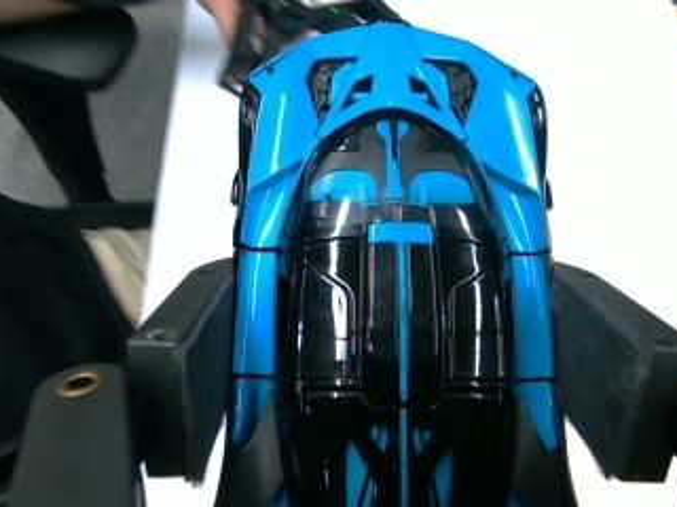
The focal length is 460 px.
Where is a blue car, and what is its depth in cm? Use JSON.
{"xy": [394, 404], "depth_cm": 7.5}
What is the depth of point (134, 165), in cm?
115.0
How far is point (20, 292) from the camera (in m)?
0.371
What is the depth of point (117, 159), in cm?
115.5
